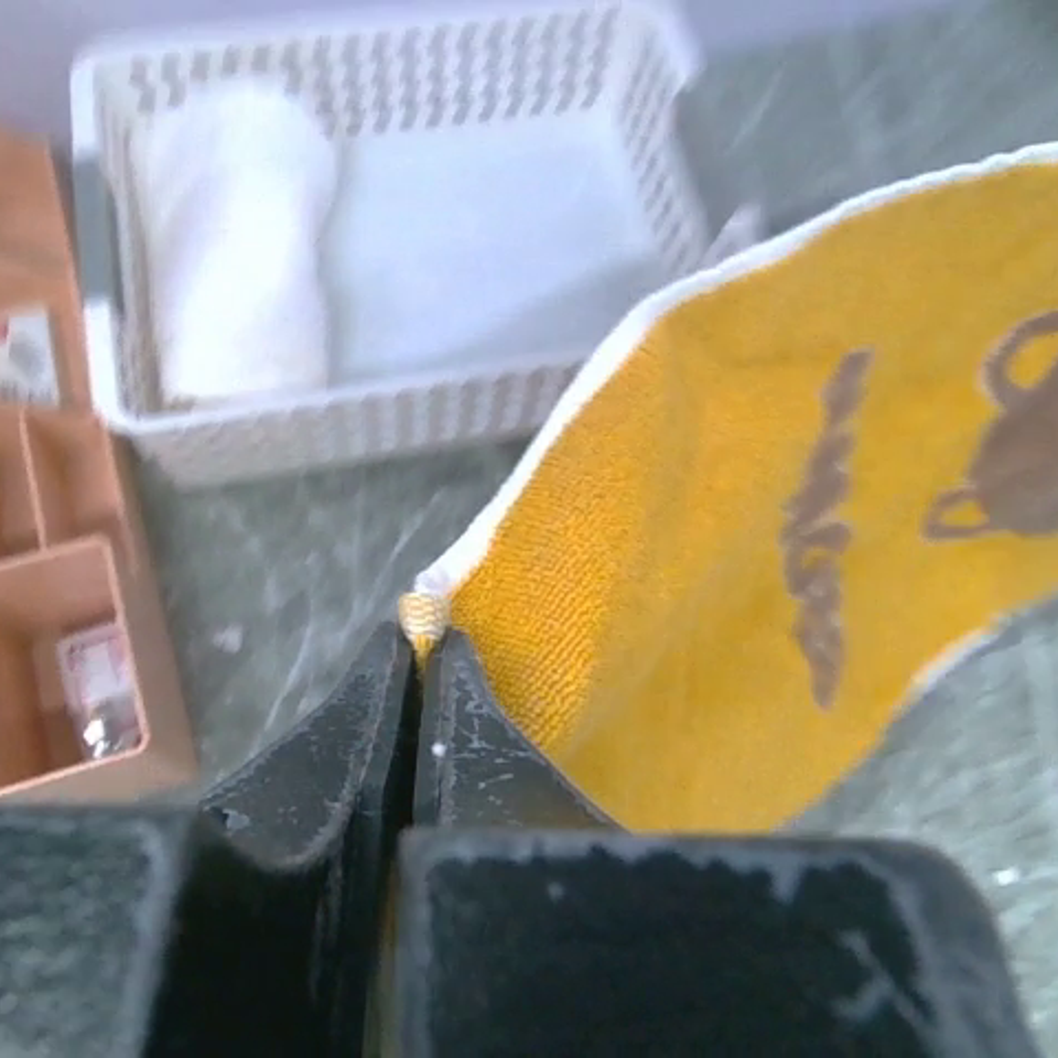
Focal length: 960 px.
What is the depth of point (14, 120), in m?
0.489
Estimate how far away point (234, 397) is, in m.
0.417
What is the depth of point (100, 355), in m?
0.395
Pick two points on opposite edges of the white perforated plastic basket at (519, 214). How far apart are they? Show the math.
Physical size ≈ 29.7 cm
Edges: (82, 272), (694, 195)
Size in pixels = √((694 - 82)² + (272 - 195)²) = 617 px
